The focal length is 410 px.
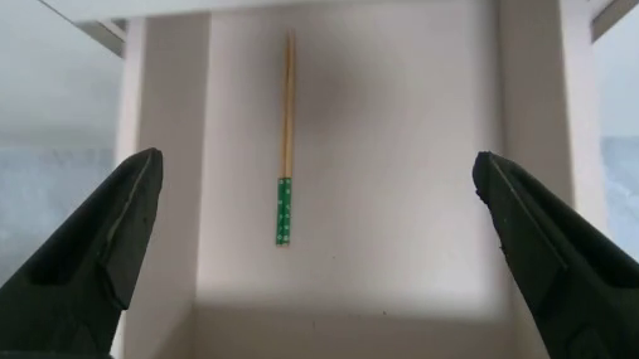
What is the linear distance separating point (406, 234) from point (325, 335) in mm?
131

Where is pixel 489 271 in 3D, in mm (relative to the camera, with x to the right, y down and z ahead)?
(161, 88, 404)

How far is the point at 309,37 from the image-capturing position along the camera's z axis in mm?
452

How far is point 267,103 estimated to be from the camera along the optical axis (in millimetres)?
459

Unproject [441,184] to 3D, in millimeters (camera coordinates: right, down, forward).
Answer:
(121, 5, 421)

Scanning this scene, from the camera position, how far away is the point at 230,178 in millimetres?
460

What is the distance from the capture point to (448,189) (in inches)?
16.50

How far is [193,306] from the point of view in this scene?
0.435m

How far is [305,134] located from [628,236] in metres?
0.590

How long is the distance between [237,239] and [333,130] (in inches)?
6.29

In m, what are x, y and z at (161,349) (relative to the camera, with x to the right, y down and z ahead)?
(-0.147, 0.159, 0.376)

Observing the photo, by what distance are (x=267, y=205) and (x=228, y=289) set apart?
0.327 feet

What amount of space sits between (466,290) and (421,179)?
11.5 cm

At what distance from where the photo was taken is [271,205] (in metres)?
0.450

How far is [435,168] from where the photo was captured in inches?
16.70

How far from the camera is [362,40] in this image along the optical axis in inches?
17.30

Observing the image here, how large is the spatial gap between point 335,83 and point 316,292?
223 mm

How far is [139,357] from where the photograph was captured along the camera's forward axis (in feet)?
1.117
